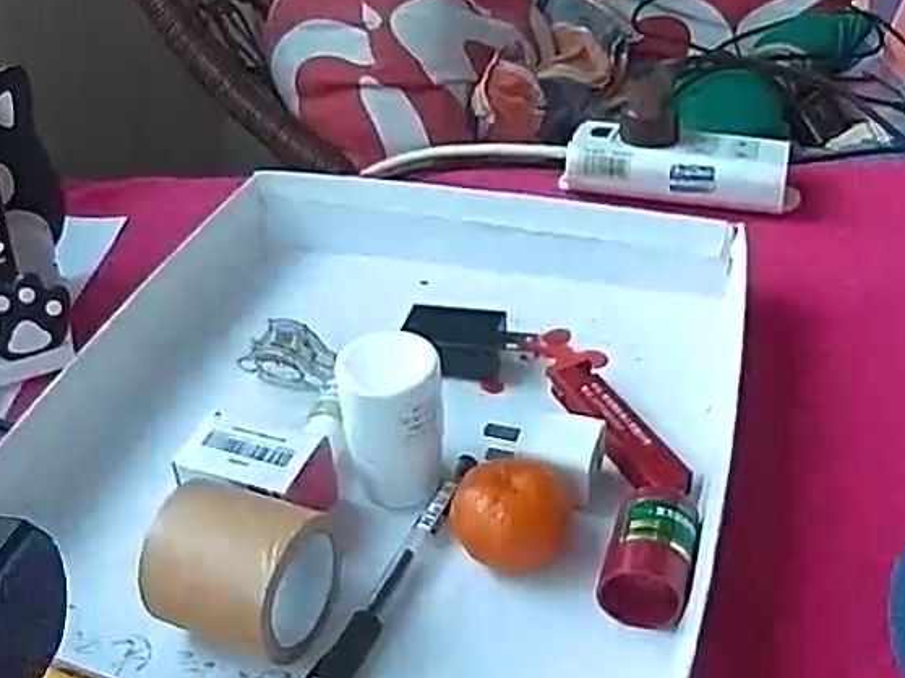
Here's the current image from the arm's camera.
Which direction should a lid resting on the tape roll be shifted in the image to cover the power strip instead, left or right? right
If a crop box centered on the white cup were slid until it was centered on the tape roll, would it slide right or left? left
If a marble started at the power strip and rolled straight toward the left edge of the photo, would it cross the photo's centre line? yes
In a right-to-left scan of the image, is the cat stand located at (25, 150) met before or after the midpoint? after
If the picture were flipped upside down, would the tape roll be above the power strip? yes
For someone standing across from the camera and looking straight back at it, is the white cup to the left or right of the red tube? right
